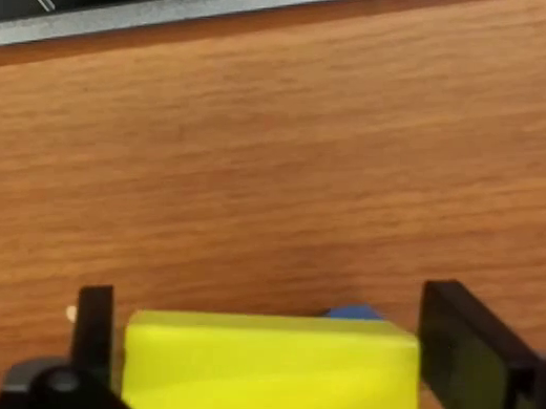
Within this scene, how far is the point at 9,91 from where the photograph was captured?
205 millimetres

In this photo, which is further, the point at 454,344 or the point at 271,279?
the point at 271,279

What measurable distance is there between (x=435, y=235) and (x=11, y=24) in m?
0.82

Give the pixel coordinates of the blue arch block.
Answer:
(355, 311)

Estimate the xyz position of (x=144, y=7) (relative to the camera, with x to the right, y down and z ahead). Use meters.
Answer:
(-0.153, -0.234, 0.912)

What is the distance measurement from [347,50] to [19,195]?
9.7 cm

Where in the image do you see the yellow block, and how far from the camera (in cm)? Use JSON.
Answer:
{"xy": [281, 395], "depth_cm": 15.5}

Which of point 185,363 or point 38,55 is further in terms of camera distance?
point 38,55

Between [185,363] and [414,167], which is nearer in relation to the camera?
[185,363]

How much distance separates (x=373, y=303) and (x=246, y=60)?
75mm

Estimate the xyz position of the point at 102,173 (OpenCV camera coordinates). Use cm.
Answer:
(-4.7, -0.9, 20.8)

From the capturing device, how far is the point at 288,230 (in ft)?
0.70

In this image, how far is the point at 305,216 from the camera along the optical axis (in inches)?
8.41

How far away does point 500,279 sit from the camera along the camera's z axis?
0.22 metres

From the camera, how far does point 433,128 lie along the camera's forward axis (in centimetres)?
21.5

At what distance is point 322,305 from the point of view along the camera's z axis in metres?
0.22

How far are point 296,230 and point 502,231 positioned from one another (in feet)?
0.18

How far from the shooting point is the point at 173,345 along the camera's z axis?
6.11 inches

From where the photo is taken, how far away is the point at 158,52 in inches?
8.16
